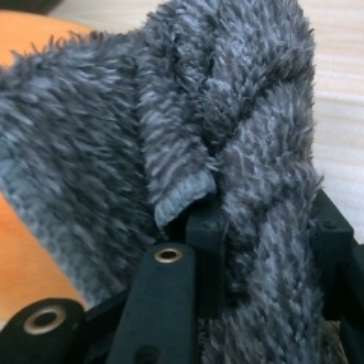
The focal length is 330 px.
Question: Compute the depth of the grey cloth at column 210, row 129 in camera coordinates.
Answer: approximately 8.5 cm

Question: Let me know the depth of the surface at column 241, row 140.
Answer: approximately 8.1 cm

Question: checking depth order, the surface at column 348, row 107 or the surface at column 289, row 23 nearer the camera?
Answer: the surface at column 289, row 23

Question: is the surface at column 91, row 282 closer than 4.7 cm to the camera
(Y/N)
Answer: N

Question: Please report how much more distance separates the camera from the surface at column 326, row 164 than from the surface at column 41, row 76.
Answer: approximately 7.2 cm

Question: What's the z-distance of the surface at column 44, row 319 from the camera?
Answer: approximately 6.2 cm

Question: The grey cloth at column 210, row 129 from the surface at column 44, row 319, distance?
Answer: approximately 5.5 cm

